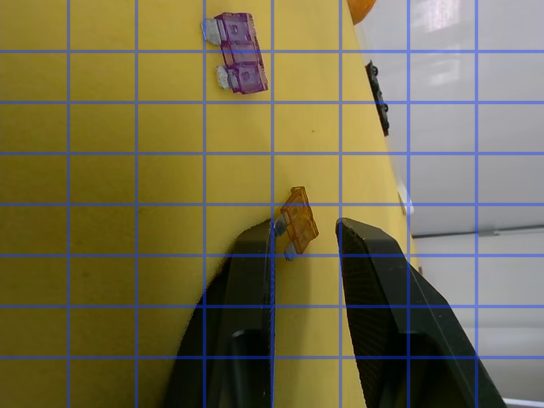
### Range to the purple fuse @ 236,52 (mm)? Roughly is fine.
88 mm

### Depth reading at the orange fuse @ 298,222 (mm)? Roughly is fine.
109 mm

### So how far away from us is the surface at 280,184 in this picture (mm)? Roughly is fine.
107 mm

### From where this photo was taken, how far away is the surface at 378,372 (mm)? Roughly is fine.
63 mm

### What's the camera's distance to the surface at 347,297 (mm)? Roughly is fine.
95 mm

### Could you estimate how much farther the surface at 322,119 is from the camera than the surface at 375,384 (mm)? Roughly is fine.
93 mm

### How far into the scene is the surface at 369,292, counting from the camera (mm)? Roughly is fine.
69 mm

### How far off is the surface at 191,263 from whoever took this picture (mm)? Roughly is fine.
67 mm

